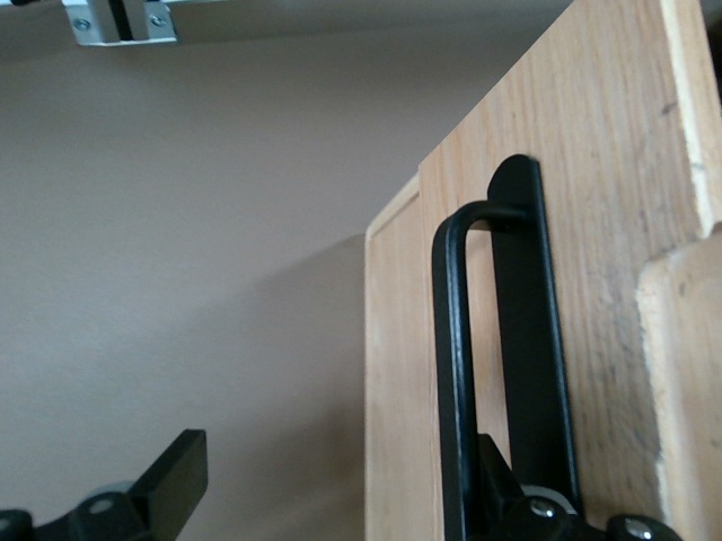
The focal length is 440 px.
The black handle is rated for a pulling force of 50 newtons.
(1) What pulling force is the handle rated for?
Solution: 50 newtons
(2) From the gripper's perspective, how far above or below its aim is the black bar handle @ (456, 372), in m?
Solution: 0.030 m up
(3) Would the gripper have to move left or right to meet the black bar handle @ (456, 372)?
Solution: Right
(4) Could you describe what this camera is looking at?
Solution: The camera looks up at a light wooden panel or door fitted with a black pull handle, next to a plain greyish wall. Dark gripper fingers show along the bottom edge, and a metal bracket with screws is visible at the top left.
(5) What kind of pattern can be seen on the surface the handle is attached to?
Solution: It has fine, streaky wood grain running along it.
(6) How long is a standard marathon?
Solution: A standard marathon is about 42.2 kilometres, or 26.2 miles, long.
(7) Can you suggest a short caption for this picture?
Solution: A robot gripper reaches toward a black handle on pale wood.
